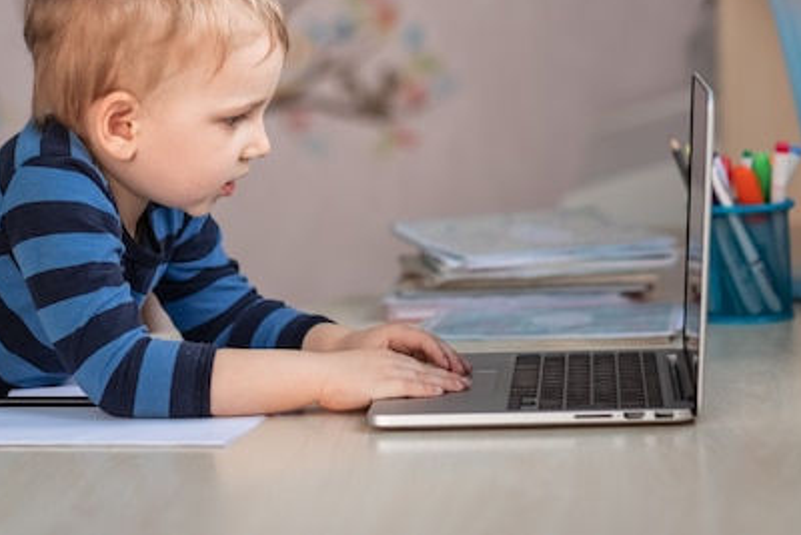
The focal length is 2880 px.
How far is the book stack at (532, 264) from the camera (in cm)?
266.0
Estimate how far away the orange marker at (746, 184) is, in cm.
251.9
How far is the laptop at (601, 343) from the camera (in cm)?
206.1
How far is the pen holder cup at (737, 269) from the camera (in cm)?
248.1
